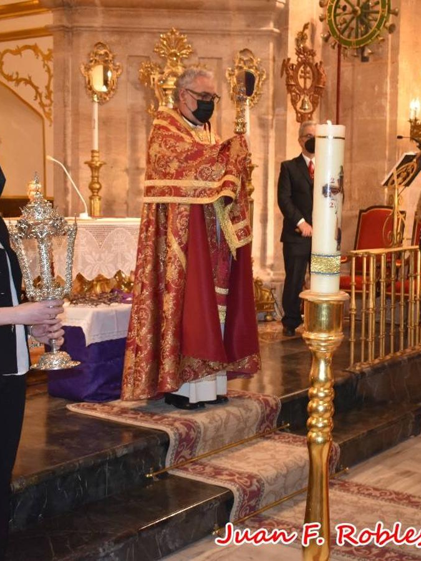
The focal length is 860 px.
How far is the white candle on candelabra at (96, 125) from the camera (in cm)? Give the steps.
Opposite edges: (95, 99), (95, 150)
True size ≈ 36.7 cm
Apparent size = 150 − 99 = 51 px
Depth = focal length × true size / apparent size = 860 × 36.7 / 51 = 618.9 cm
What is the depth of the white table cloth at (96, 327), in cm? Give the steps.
Opposite edges: (62, 324), (128, 323)
True size ≈ 37.6 cm
Apparent size = √((128 − 62)² + (324 − 323)²) = 66 px
Depth = focal length × true size / apparent size = 860 × 37.6 / 66 = 489.9 cm
